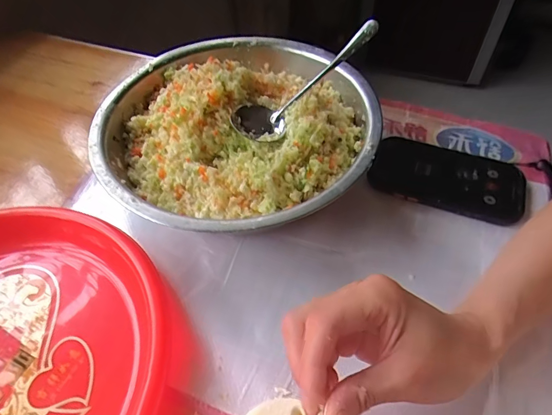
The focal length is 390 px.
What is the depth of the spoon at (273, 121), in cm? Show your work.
Opposite edges: (233, 126), (378, 29)
Actual size parallel to the image plane ≈ 16.9 cm
Size in the image = sqrt((378 - 233)^2 + (126 - 29)^2) = 174 px
Depth = focal length * actual size / size in the image = 390 * 16.9 / 174 = 37.9 cm
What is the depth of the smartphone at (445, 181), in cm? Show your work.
Opposite edges: (373, 160), (526, 201)
Actual size parallel to the image plane ≈ 16.7 cm
Size in the image = sqrt((526 - 373)^2 + (201 - 160)^2) = 158 px
Depth = focal length * actual size / size in the image = 390 * 16.7 / 158 = 41.2 cm
